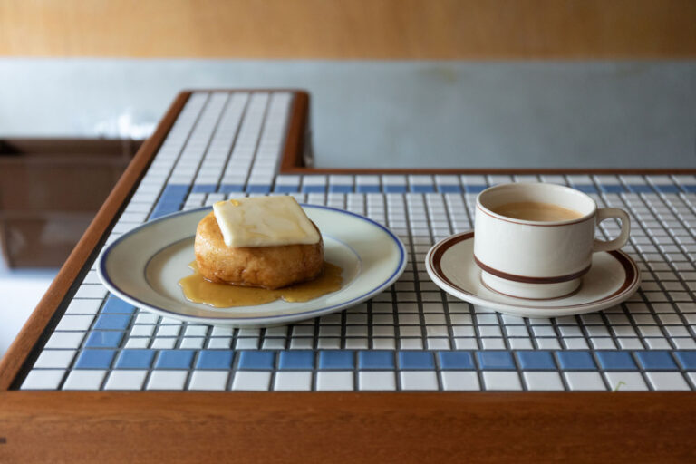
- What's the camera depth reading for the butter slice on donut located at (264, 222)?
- about 785 mm
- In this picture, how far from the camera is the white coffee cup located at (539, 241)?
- about 751 mm
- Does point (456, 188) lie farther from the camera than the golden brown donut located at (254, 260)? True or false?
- true
